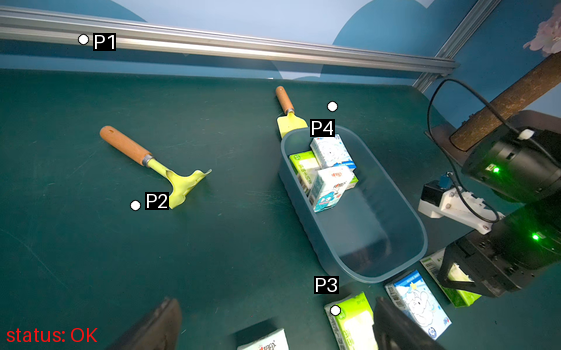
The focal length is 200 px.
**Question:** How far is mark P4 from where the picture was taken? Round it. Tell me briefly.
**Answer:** Estimated at 49 cm.

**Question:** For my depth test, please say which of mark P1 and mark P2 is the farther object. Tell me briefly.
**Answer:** I think mark P1.

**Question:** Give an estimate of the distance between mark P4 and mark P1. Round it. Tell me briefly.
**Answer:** They're about 48 cm apart.

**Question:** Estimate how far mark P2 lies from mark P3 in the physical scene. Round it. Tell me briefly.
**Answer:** I'd say 29 cm.

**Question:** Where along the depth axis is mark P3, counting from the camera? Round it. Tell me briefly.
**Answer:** 24 cm.

